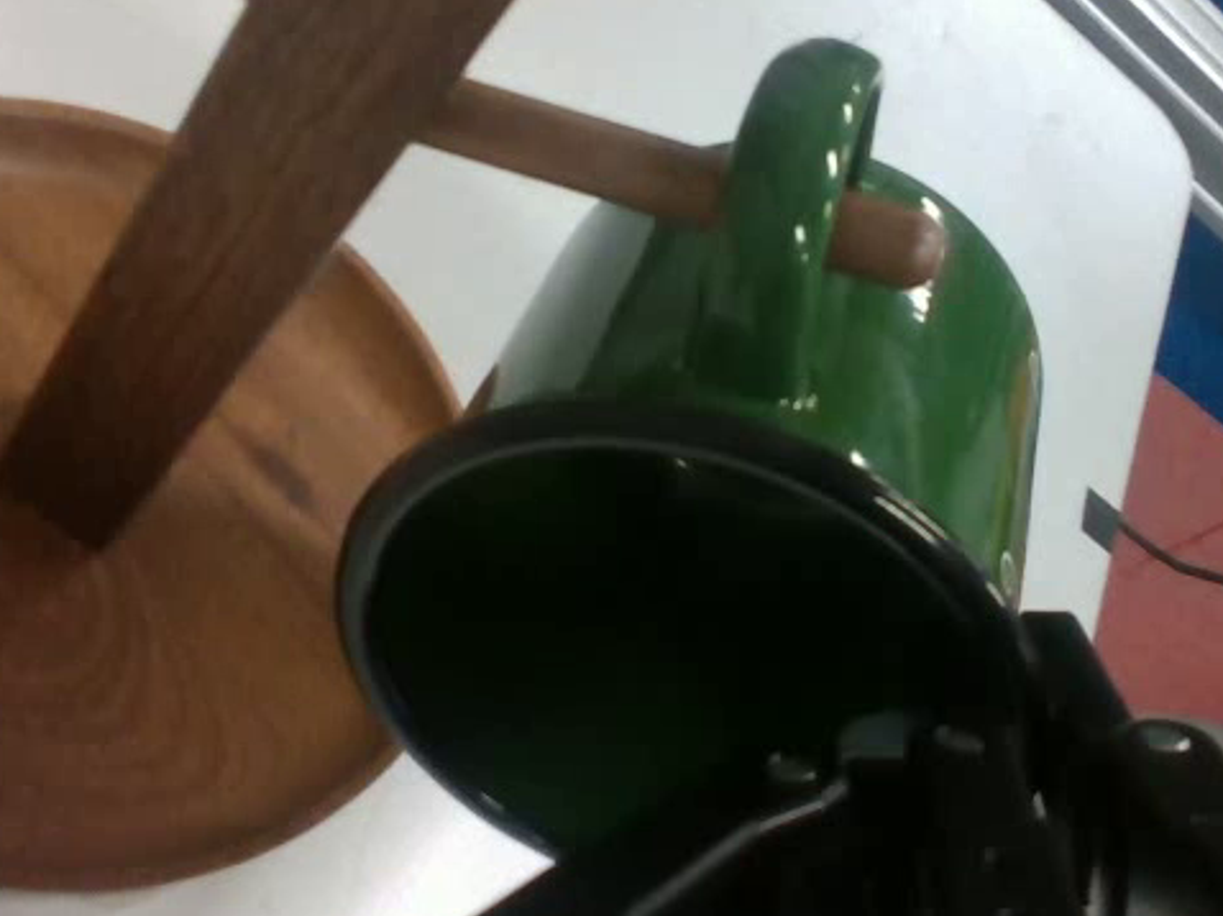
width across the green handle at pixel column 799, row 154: 0.4 in
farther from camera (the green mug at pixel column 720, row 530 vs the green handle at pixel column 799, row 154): The green mug
